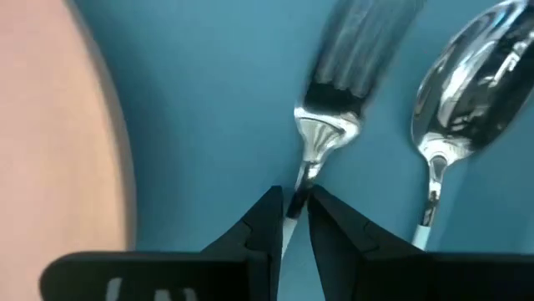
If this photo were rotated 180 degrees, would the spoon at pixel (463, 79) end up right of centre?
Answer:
No.
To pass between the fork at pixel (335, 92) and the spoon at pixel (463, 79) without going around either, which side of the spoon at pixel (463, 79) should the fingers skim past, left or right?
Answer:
Left.
